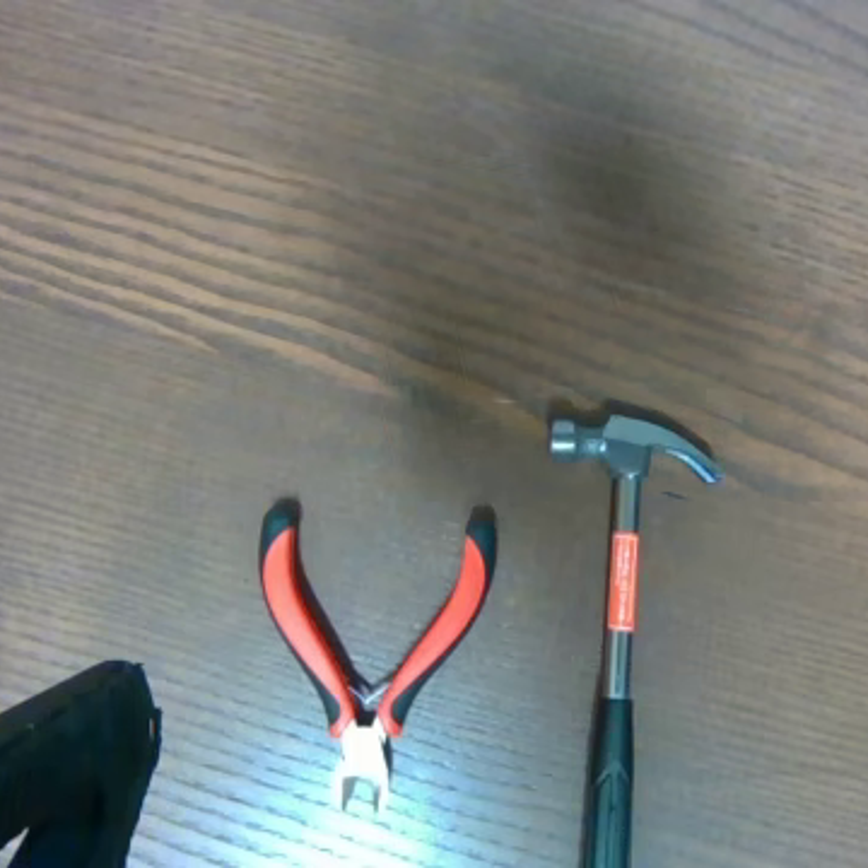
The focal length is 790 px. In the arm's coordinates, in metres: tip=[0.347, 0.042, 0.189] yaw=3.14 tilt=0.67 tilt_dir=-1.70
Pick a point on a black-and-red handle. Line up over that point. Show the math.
Black-and-red handle: at (454, 618)
Spot straight below the gripper: (479, 638)
Error right in the image ≈ -0.009 m
Error up in the image ≈ 0.007 m
Image right, in the arm's axes = (cos(yaw), sin(yaw)) = (cos(3.14), sin(3.14)) = (-1.000, 0.002)
Image up, in the arm's axes = (-sin(yaw), cos(yaw)) = (-0.002, -1.000)
Move = error right × image right + error up × image up = -0.009 × (-1.000, 0.002) + 0.007 × (-0.002, -1.000) = (0.009, -0.007) m
Target = tip + move = (0.347, 0.042) + (0.009, -0.007) = (0.356, 0.035) m
Length of the move = √(0.009² + (-0.007)²) = 0.011 m
Lined up before moving (within 0.02 m)? 0.011 < 0.02, so yes
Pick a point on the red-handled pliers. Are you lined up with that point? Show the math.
Red-handled pliers: at (365, 707)
Spot straight below the gripper: (479, 638)
Error right in the image ≈ -0.040 m
Error up in the image ≈ -0.024 m
Image right, in the arm's axes = (cos(yaw), sin(yaw)) = (cos(3.14), sin(3.14)) = (-1.000, 0.002)
Image up, in the arm's axes = (-sin(yaw), cos(yaw)) = (-0.002, -1.000)
Move = error right × image right + error up × image up = -0.040 × (-1.000, 0.002) + (-0.024) × (-0.002, -1.000) = (0.040, 0.024) m
Target = tip + move = (0.347, 0.042) + (0.040, 0.024) = (0.387, 0.066) m
Length of the move = √(0.040² + 0.024²) = 0.047 m
Lined up (within 0.02 m)? 0.047 ≥ 0.02, so no
